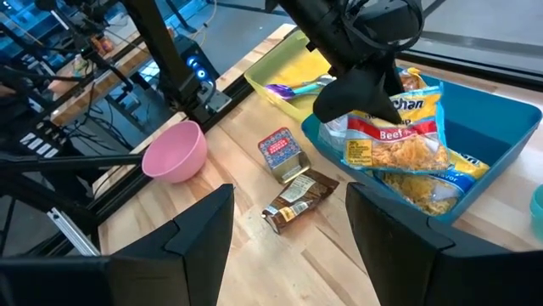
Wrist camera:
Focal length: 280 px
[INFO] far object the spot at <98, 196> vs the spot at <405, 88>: the spot at <98, 196>
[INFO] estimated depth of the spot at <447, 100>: 16.1 in
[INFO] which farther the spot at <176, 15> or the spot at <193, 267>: the spot at <176, 15>
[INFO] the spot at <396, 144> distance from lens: 13.1 in
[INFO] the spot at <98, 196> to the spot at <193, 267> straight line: 30.6 in
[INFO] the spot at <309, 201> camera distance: 16.7 in
